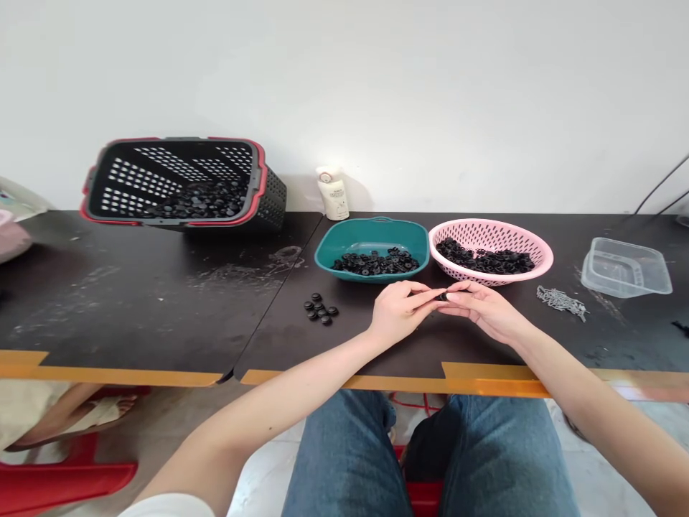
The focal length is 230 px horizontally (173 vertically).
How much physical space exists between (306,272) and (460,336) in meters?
0.349

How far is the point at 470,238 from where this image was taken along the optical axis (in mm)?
509

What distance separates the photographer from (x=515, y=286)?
410 mm

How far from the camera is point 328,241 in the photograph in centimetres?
48.1

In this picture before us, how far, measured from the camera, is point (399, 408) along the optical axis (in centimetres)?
85.1

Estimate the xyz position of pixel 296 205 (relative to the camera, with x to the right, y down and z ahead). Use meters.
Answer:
(-0.136, -0.211, 0.710)

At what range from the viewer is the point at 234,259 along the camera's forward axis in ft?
1.950

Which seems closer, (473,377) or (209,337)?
(473,377)

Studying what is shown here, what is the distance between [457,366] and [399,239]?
1.296 ft

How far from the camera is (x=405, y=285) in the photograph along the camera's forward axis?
30.7cm

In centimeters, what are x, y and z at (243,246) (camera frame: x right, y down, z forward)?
(-24.9, -4.3, 64.0)

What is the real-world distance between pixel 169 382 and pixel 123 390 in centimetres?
91.4

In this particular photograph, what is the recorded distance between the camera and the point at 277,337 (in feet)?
1.305

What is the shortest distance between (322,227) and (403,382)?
20.52 inches

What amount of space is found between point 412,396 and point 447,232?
90.5cm

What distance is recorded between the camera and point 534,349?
0.806ft

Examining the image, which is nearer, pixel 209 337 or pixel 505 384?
pixel 505 384

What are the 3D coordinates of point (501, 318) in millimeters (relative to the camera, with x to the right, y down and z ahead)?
(205, 104, 265)

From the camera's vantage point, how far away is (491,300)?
0.287 metres

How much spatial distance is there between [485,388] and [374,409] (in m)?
0.314
